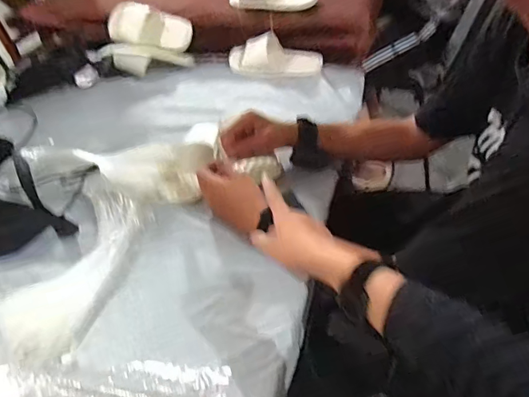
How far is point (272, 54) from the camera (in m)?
1.06
